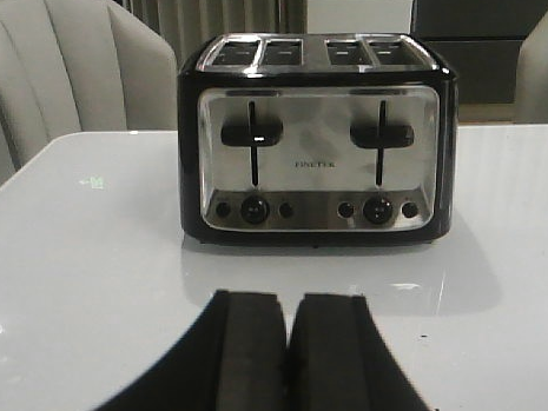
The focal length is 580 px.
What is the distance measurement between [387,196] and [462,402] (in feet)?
0.690

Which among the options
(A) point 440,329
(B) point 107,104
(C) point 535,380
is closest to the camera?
(C) point 535,380

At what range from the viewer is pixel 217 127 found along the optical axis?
515mm

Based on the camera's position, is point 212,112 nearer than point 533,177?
Yes

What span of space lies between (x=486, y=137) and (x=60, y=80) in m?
1.067

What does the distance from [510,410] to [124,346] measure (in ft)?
0.895

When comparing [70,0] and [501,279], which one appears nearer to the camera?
[501,279]

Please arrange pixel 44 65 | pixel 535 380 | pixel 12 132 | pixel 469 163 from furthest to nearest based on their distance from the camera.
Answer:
pixel 44 65, pixel 12 132, pixel 469 163, pixel 535 380

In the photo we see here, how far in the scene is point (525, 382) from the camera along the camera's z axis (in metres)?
0.390

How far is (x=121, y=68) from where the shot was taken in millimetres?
1597

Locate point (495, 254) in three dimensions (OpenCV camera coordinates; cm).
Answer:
(21.2, 4.7, 55.0)

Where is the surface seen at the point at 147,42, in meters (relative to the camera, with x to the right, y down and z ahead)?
(-0.343, -0.443, 1.589)

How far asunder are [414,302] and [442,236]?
9.9 centimetres

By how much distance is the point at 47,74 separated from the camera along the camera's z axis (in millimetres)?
1442

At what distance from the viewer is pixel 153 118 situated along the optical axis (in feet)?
5.391

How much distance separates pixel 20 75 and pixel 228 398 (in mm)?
1443

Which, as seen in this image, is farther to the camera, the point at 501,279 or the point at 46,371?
the point at 501,279

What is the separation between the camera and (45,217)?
2.119ft

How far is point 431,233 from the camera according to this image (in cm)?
54.1

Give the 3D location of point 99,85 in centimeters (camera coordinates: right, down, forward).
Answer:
(-46.2, -31.9, 155.4)

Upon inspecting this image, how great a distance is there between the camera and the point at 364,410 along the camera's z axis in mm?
81

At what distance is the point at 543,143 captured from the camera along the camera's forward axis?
2.765ft

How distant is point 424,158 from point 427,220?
0.059 metres
